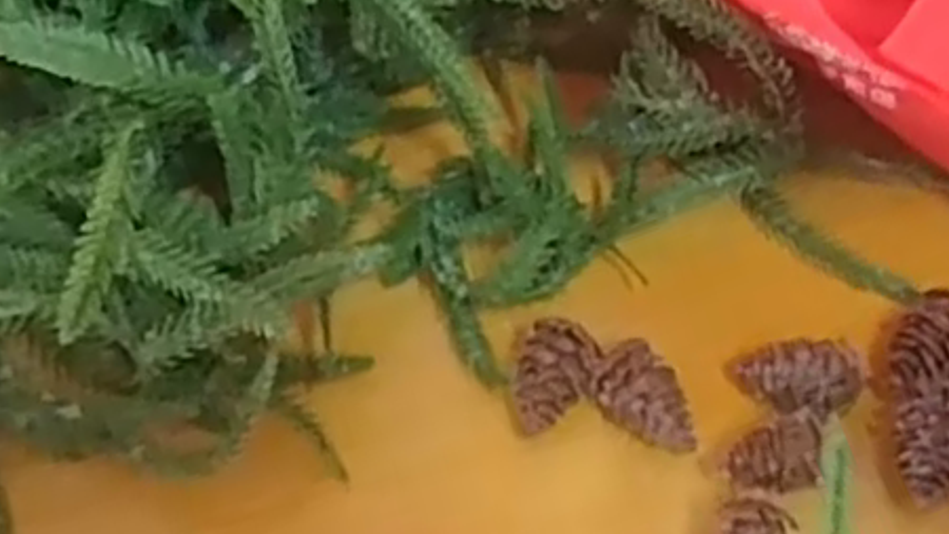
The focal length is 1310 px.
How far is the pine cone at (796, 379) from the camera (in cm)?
38.5
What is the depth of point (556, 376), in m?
0.378
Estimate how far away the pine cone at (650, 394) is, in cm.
38.5
